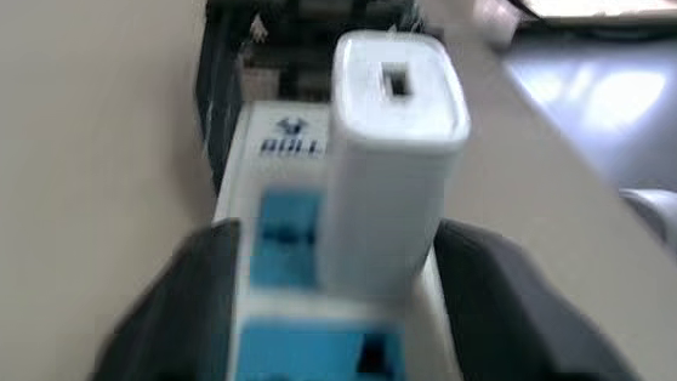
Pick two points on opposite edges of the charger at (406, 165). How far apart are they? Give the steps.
Physical size ≈ 2.1 cm
Endpoints: (328, 158), (449, 170)
Apparent size = sqrt((449 - 328)^2 + (170 - 158)^2) = 122 px
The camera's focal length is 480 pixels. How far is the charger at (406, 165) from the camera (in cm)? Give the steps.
Depth = focal length * physical size / apparent size = 480 * 2.1 / 122 = 8.3 cm
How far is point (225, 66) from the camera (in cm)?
17.5
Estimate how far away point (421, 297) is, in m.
0.105
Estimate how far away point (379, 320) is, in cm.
10.2
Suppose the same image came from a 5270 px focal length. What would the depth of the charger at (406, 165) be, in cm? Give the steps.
Depth = focal length * physical size / apparent size = 5270 * 2.1 / 122 = 90.7 cm
